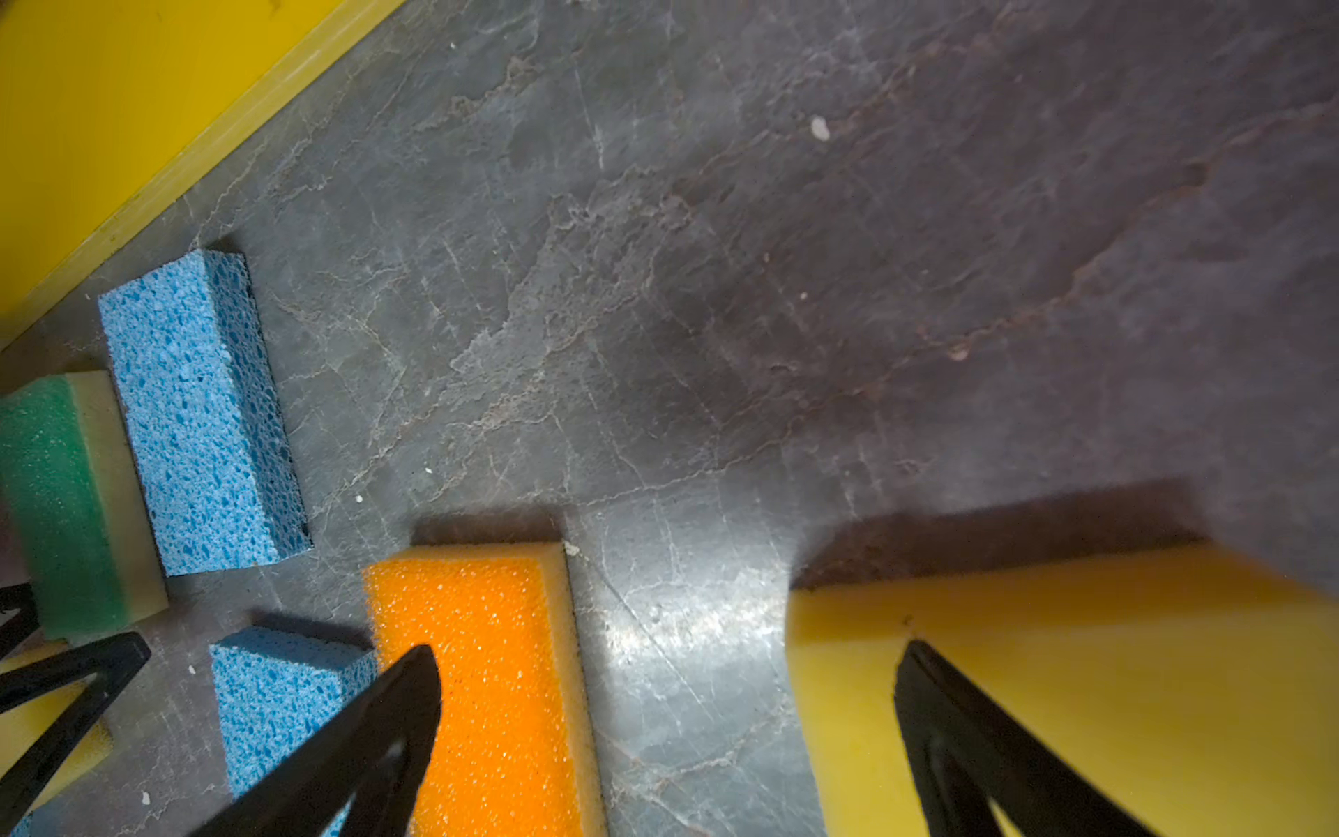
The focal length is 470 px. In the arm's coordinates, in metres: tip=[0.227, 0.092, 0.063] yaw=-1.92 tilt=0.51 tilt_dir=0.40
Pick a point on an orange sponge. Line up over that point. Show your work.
Orange sponge: at (485, 653)
Where the gripper would land: (717, 565)
Offset right in the image ~ -0.069 m
Offset up in the image ~ -0.028 m
Image right, in the arm's axes = (cos(yaw), sin(yaw)) = (cos(-1.92), sin(-1.92)) = (-0.342, -0.940)
Image up, in the arm's axes = (-sin(yaw), cos(yaw)) = (0.940, -0.342)
Move = offset right * image right + offset up * image up = -0.069 * (-0.342, -0.940) + (-0.028) * (0.940, -0.342) = (-0.003, 0.074) m
Target = tip + move = (0.227, 0.092) + (-0.003, 0.074) = (0.224, 0.166) m
Length of the move = sqrt((-0.003)**2 + 0.074**2) = 0.074 m
Lined up already (within 0.02 m)? 0.074 >= 0.02, so no
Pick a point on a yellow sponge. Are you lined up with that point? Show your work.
Yellow sponge: at (1072, 653)
Where the gripper would land: (717, 565)
Offset right in the image ~ 0.078 m
Offset up in the image ~ 0.005 m (as if seen from straight overhead; perspective puts the point's pixel below the landing spot)
Image right, in the arm's axes = (cos(yaw), sin(yaw)) = (cos(-1.92), sin(-1.92)) = (-0.342, -0.940)
Image up, in the arm's axes = (-sin(yaw), cos(yaw)) = (0.940, -0.342)
Move = offset right * image right + offset up * image up = 0.078 * (-0.342, -0.940) + 0.005 * (0.940, -0.342) = (-0.022, -0.075) m
Target = tip + move = (0.227, 0.092) + (-0.022, -0.075) = (0.205, 0.017) m
Length of the move = sqrt((-0.022)**2 + (-0.075)**2) = 0.078 m
Lined up (within 0.02 m)? 0.078 >= 0.02, so no
